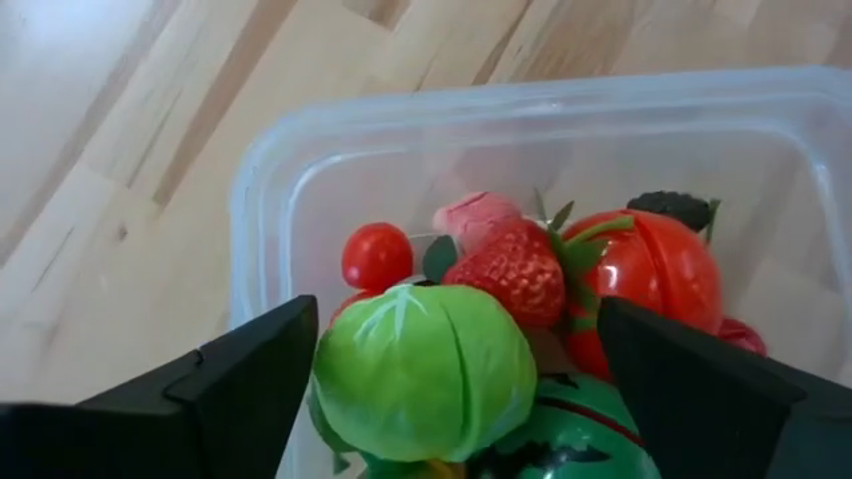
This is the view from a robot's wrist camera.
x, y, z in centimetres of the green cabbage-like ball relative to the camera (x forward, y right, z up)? (9.0, -0.1, -2.5)
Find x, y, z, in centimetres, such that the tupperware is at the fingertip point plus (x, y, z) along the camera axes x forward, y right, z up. (6.7, 11.7, 6.3)
